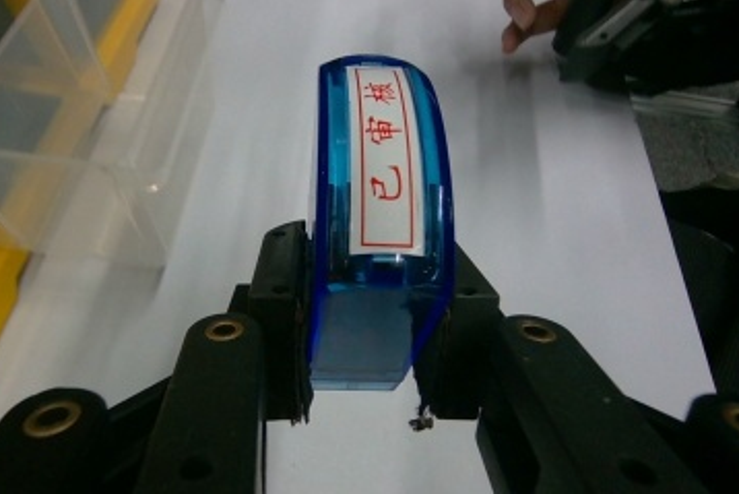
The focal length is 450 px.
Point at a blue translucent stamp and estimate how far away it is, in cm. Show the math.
Position in the image: (382, 230)
Opposite edges: (315, 221), (453, 225)
Size in pixels = sqrt((453 - 315)^2 + (225 - 221)^2) = 138 px
Actual size ≈ 2.2 cm
Depth = focal length * actual size / size in pixels = 450 * 2.2 / 138 = 7.2 cm
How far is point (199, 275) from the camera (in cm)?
24.4
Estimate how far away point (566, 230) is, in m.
0.266
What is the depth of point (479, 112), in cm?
31.1
